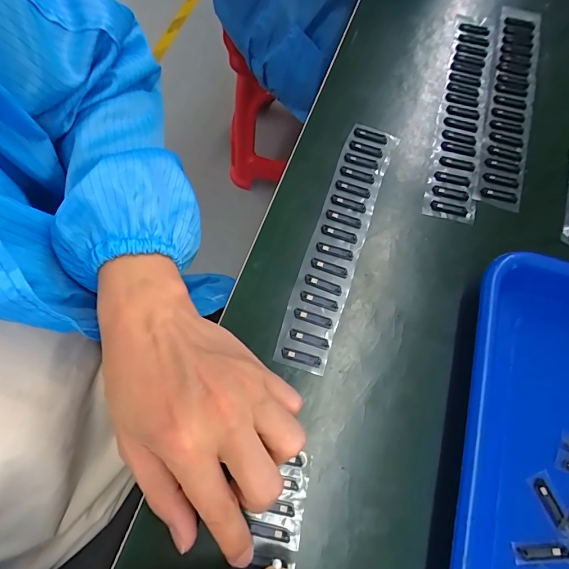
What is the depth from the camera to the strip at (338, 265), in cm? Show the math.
Edges: (374, 128), (296, 368)
True size across the view ≈ 18.7 cm
Apparent size = √((374 − 296)² + (368 − 128)²) = 252 px
Focal length ≈ 390 px
Distance from the camera = focal length × true size ÷ apparent size = 390 × 18.7 ÷ 252 = 28.9 cm
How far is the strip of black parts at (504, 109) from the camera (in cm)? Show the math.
Edges: (522, 11), (496, 207)
True size across the view ≈ 17.0 cm
Apparent size = √((522 − 496)² + (207 − 11)²) = 198 px
Distance from the camera = focal length × true size ÷ apparent size = 390 × 17.0 ÷ 198 = 33.5 cm
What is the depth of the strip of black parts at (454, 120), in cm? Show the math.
Edges: (480, 24), (446, 219)
True size across the view ≈ 16.9 cm
Apparent size = √((480 − 446)² + (219 − 24)²) = 198 px
Distance from the camera = focal length × true size ÷ apparent size = 390 × 16.9 ÷ 198 = 33.3 cm
